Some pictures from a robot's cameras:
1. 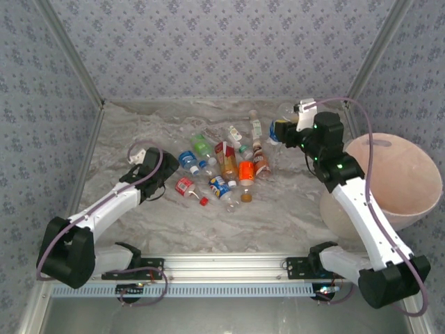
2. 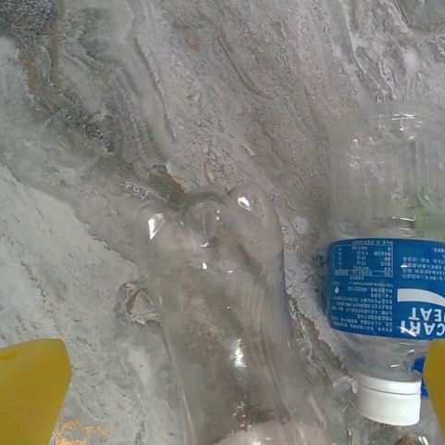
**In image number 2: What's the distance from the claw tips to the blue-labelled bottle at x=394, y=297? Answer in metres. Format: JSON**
{"value_m": 0.101}

